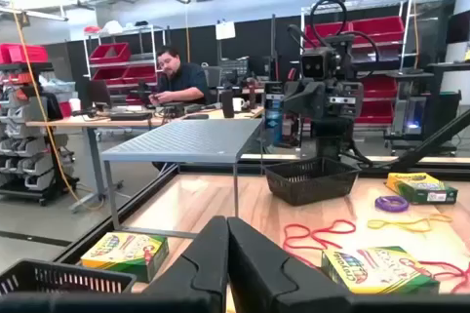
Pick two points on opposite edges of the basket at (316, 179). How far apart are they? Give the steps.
Physical size ≈ 16.9 cm
Opposite edges: (269, 187), (358, 173)
Size in the image = √((358 - 269)² + (187 - 173)²) = 90 px
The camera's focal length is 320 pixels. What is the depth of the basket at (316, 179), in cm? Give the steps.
Distance from the camera = focal length × physical size / size in the image = 320 × 16.9 / 90 = 60.1 cm
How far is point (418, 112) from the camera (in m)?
3.279
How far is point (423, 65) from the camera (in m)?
3.398
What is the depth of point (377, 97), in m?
3.438
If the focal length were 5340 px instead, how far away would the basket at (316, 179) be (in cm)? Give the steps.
Distance from the camera = focal length × physical size / size in the image = 5340 × 16.9 / 90 = 1002.7 cm
